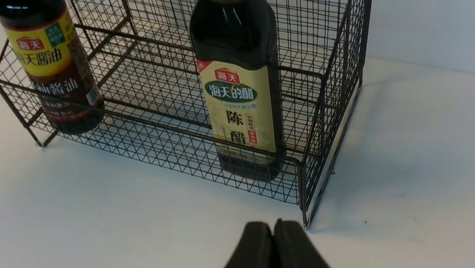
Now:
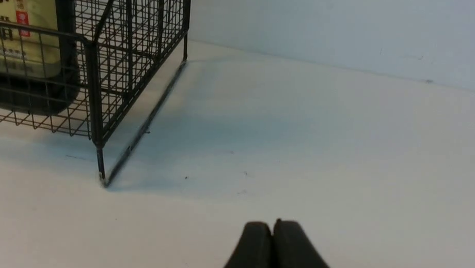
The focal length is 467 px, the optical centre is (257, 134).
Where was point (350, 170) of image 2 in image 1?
out of view
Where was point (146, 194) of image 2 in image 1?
[337, 238]
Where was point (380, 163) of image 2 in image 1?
out of view
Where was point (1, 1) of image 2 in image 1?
[238, 124]
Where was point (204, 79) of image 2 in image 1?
[378, 108]
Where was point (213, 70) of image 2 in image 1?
[386, 94]
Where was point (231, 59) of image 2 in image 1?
[402, 78]
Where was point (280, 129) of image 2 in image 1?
[447, 168]
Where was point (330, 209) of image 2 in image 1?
out of view
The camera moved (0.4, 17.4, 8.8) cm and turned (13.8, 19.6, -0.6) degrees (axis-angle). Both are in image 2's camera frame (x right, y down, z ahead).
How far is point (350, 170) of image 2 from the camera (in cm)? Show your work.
In image 1: out of view, so can't triangulate
Depth ≈ 41.4 cm
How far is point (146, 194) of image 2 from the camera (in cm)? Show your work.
In image 1: (337, 238)
Lens distortion: small
Corrected for the turn = (337, 238) rotated by (-13.8, -19.6, 0.6) degrees = (173, 367)
Disparity in y = 367 - 194 = 173 px
Pixels from centre = 367 - 134 = 233 px
Depth = (focal length × move down - pixels from centre × move ahead) / disparity = (467 × 17.4 - 233 × 8.8) / 173 = (8125.8 - 2050.4) / 173 = 6075.4 / 173 = 35.1 cm
